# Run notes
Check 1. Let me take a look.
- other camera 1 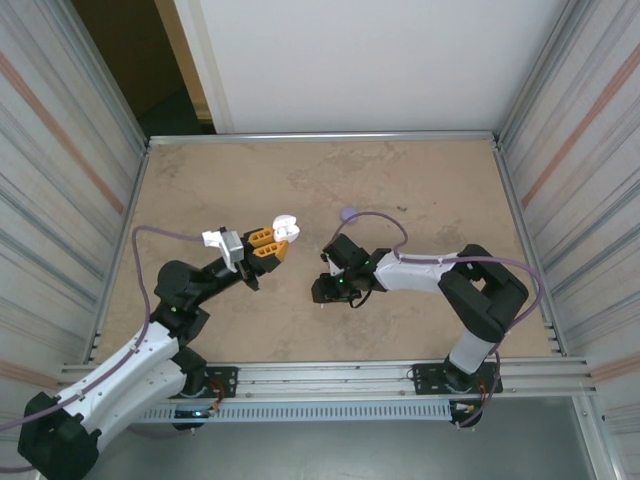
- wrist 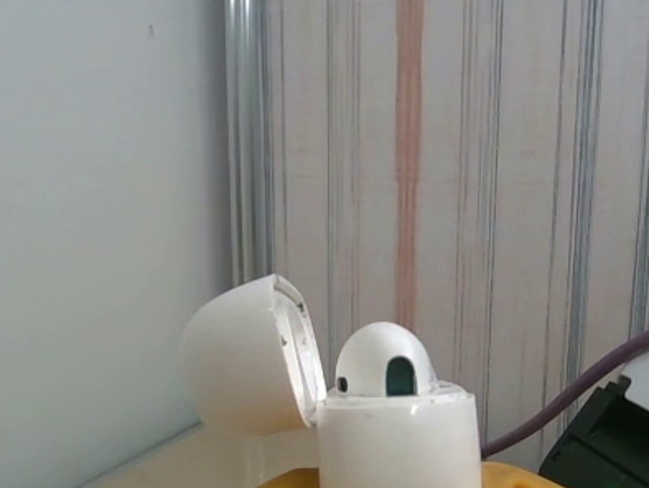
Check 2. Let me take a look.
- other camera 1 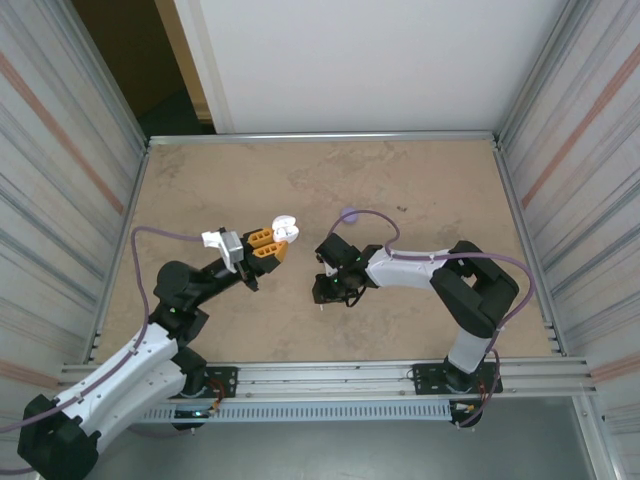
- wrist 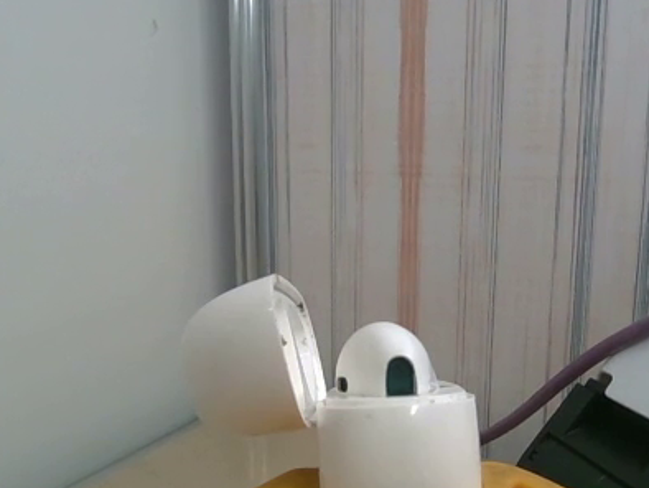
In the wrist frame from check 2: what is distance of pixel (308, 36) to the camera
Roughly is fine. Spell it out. ninety centimetres
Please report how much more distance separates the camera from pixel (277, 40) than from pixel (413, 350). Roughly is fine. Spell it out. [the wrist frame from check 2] eighty-four centimetres
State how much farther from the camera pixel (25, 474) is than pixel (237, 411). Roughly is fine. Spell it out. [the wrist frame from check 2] sixty-nine centimetres
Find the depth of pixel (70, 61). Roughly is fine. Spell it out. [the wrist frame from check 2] seventy-eight centimetres
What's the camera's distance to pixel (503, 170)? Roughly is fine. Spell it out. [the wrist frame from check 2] seventy-eight centimetres
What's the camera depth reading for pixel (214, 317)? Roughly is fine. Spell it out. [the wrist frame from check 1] nine centimetres
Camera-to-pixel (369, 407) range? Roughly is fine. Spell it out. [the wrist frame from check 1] seven centimetres
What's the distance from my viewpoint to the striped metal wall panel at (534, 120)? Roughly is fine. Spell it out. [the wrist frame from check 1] seventy-five centimetres
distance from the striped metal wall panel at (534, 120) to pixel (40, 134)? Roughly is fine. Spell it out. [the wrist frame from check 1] fifty-seven centimetres
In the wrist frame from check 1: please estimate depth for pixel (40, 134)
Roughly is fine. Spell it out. seventy-six centimetres
